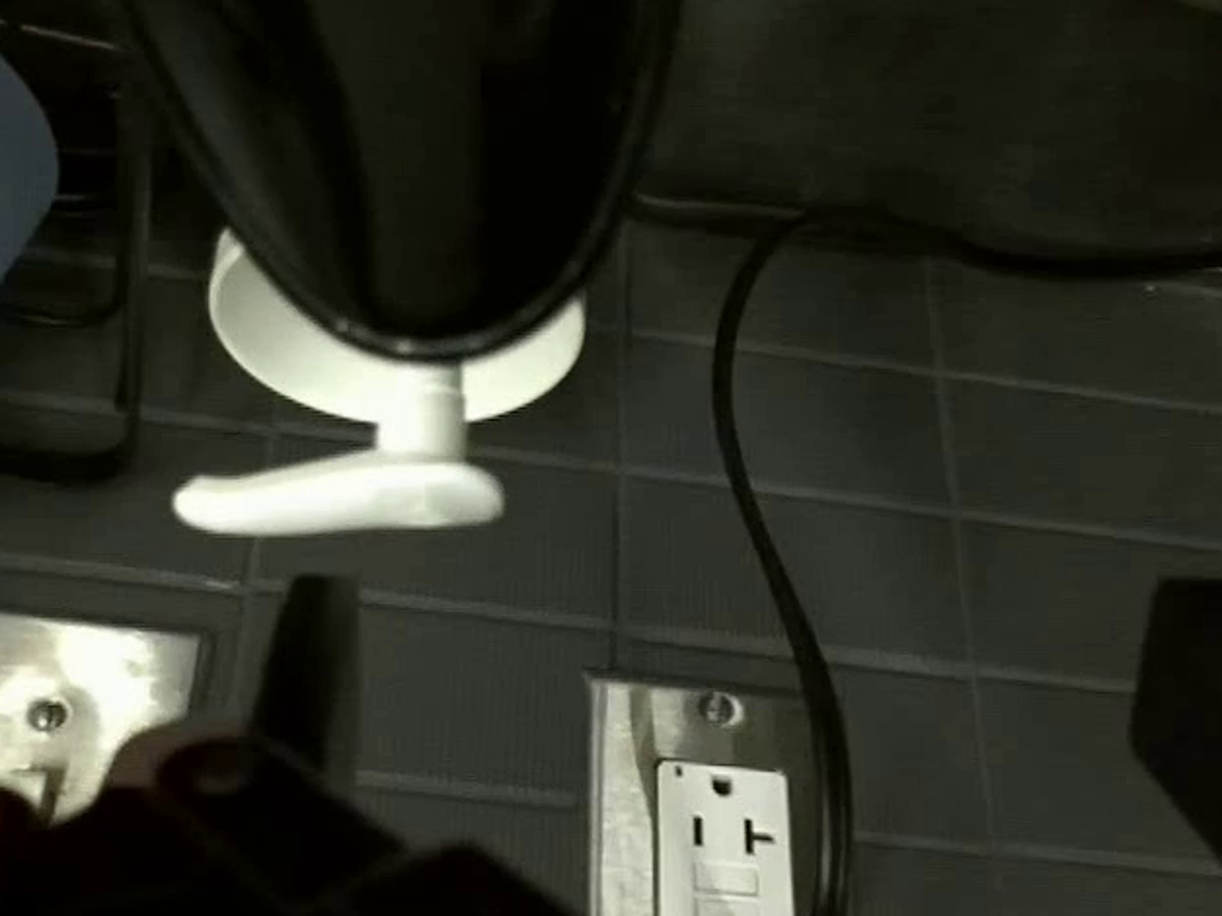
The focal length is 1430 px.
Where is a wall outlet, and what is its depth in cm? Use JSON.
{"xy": [725, 805], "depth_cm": 35.9}
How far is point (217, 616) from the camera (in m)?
0.359
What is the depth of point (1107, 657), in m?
0.400
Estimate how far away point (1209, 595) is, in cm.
14.9
